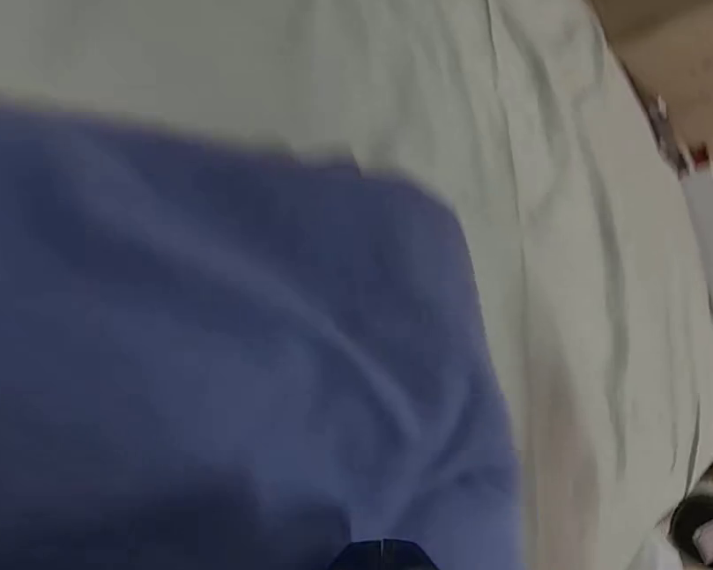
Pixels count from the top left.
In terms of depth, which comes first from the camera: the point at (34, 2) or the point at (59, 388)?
the point at (59, 388)
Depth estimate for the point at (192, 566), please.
102 mm
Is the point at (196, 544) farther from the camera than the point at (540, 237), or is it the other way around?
the point at (540, 237)
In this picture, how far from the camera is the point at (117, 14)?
141 mm
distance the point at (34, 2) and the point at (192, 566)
170 mm
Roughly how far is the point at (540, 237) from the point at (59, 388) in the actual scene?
253 mm
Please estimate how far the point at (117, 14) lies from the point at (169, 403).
127 mm
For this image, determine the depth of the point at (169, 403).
113 mm
